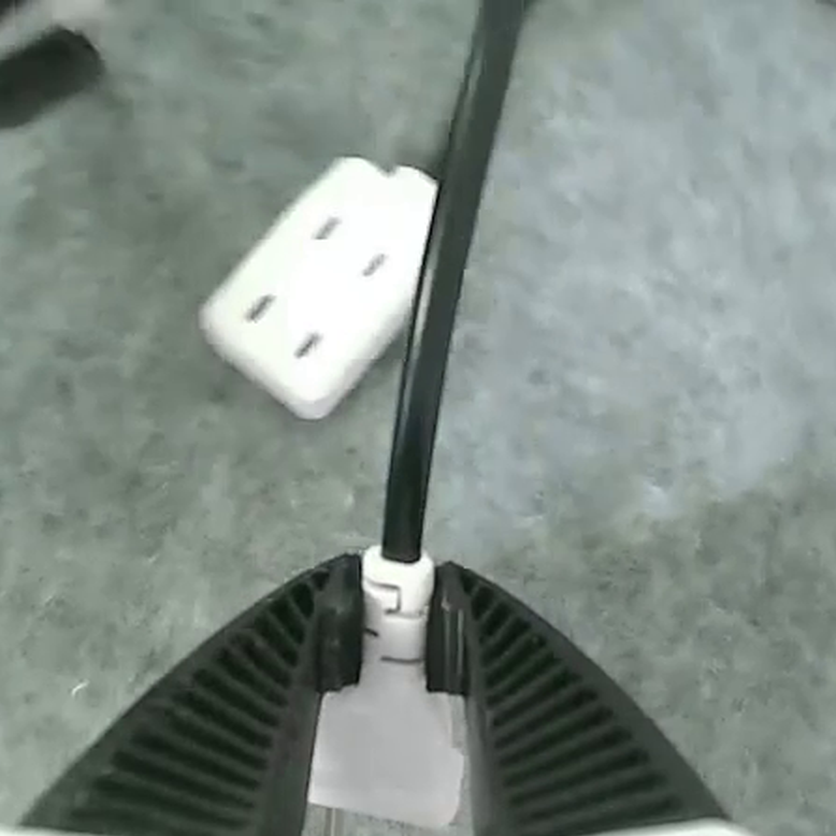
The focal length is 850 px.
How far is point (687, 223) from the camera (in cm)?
20.3
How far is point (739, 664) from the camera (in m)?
0.196
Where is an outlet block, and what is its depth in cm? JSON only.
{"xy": [320, 307], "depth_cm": 18.0}
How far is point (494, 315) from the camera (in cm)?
19.8
